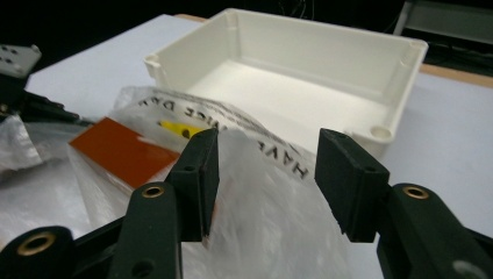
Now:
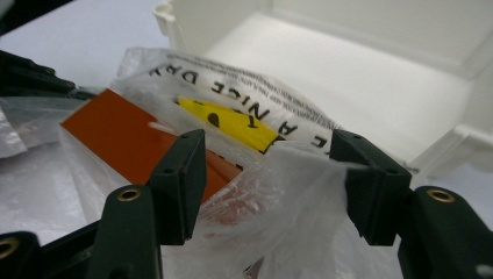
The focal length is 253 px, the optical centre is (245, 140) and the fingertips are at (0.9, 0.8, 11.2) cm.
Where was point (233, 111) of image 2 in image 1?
[200, 128]
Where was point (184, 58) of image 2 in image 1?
[165, 92]
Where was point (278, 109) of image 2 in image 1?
[232, 125]
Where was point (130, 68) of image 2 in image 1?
[124, 101]
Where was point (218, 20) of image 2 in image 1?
[195, 66]
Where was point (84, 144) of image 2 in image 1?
[87, 156]
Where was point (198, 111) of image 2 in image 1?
[175, 128]
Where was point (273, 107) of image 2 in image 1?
[229, 124]
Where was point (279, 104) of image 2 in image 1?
[233, 121]
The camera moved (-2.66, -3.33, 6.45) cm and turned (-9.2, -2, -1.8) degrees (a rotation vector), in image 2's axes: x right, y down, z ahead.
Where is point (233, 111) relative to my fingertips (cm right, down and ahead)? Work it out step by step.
Match in image 1: (200, 128)
Lens distortion: small
Corrected for the turn = (200, 128) rotated by (9.2, 2, 1.8) degrees = (209, 85)
Shift in y = 85 - 111 = -26 px
Pixels from centre = 85 - 140 = -55 px
Depth = (focal length · move down - pixels from centre · move ahead) / shift = (253 · (-3.33) - (-55) · 6.45) / (-26) = (-842.49 - (-354.75)) / (-26) = -487.74 / (-26) = 18.8 cm
Right of the camera = (x - centre x) · depth / focal length = (233 - 245) · 18.8 / 253 = -0.9 cm
Down from the camera = (y - centre y) · depth / focal length = (111 - 140) · 18.8 / 253 = -2.2 cm
From the fingertips = (right, down, depth) - fingertips = (-0.9, -2.2, 18.8) - (0.9, 0.8, 11.2) = (-1.8, -3.0, 7.6) cm
Between the fingers? no
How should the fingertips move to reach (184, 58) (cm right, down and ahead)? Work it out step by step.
Match in image 1: (165, 92)
Lens distortion: small
Corrected for the turn = (165, 92) rotated by (9.2, 2, 1.8) degrees = (173, 46)
Shift in y = 46 - 58 = -12 px
Pixels from centre = 46 - 140 = -94 px
Depth = (focal length · move down - pixels from centre · move ahead) / shift = (253 · (-3.33) - (-94) · 6.45) / (-12) = (-842.49 - (-606.3)) / (-12) = -236.19 / (-12) = 19.7 cm
Right of the camera = (x - centre x) · depth / focal length = (184 - 245) · 19.7 / 253 = -4.7 cm
Down from the camera = (y - centre y) · depth / focal length = (58 - 140) · 19.7 / 253 = -6.4 cm
From the fingertips = (right, down, depth) - fingertips = (-4.7, -6.4, 19.7) - (0.9, 0.8, 11.2) = (-5.6, -7.2, 8.5) cm
Between the fingers? no
